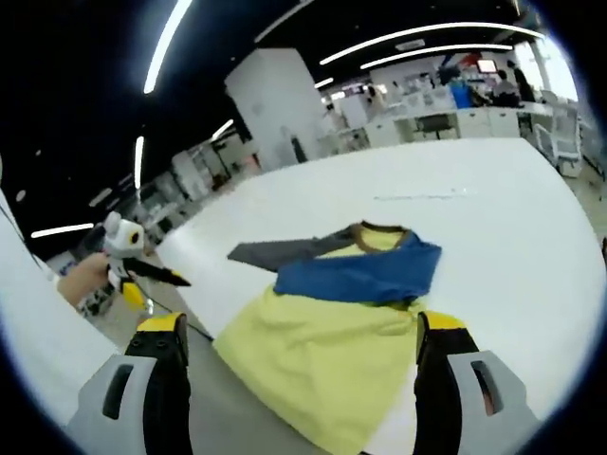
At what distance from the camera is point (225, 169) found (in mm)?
5494

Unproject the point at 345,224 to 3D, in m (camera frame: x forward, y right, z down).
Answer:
(0.551, 0.125, -0.010)

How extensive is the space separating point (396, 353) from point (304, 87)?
3761 millimetres

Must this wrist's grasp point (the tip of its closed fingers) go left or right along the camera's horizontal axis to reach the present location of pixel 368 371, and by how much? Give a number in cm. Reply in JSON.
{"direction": "right", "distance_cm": 8.0}

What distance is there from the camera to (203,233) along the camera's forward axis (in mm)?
1082

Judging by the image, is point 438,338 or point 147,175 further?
point 147,175

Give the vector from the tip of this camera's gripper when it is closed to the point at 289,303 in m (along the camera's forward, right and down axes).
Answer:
(0.248, -0.033, 0.094)

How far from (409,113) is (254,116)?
2463mm

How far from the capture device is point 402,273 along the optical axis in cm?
31.4

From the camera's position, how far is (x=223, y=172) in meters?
5.55

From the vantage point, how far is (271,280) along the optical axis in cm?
47.9

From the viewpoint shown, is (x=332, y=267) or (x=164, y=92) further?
(x=164, y=92)

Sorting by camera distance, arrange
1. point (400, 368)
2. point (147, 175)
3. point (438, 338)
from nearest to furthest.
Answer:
point (438, 338) → point (400, 368) → point (147, 175)

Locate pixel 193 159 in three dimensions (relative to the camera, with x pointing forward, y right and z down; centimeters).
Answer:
(515.0, -316.3, -202.0)

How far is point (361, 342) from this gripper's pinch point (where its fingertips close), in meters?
0.19

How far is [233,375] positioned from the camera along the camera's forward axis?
0.28 meters

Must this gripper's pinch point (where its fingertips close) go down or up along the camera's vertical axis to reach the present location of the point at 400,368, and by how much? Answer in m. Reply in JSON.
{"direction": "down", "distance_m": 0.128}

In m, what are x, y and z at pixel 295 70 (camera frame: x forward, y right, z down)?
(2.745, -0.091, -2.753)

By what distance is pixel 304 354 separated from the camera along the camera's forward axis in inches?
10.59

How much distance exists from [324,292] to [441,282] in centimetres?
21.7

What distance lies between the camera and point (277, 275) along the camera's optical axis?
1.595ft

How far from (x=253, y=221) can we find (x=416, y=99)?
221.3cm

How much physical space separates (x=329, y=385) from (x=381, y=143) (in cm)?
252.6

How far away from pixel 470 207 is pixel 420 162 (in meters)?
0.38

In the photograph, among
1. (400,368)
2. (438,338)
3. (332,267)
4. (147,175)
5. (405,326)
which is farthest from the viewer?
(147,175)

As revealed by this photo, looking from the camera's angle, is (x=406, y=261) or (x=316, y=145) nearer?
(x=406, y=261)

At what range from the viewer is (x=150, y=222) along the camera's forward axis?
14.973 feet
